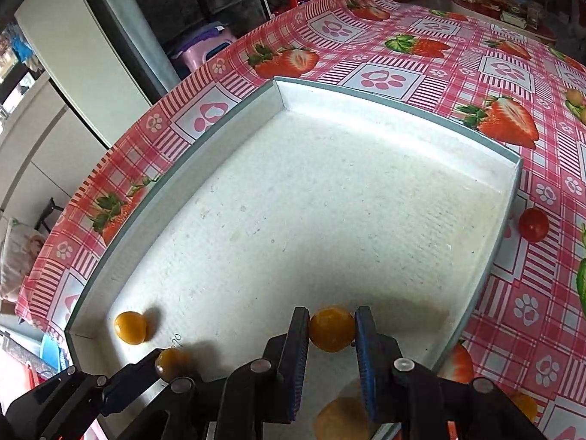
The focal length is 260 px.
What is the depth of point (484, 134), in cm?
17.3
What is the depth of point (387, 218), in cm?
15.2
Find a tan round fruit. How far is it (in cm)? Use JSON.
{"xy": [341, 427], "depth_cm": 9.1}
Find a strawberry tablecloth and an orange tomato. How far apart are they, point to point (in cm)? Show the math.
Strawberry tablecloth: at (551, 300), depth ≈ 11.5 cm
Orange tomato: at (331, 329), depth ≈ 11.2 cm
Difference in the image plane ≈ 13.2 cm
Depth difference = 11.5 - 11.2 = 0.3 cm
Straight-line distance = √(difference in the image plane² + depth difference²) = √(13.2² + 0.3²) = 13.2 cm
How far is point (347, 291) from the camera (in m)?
0.137
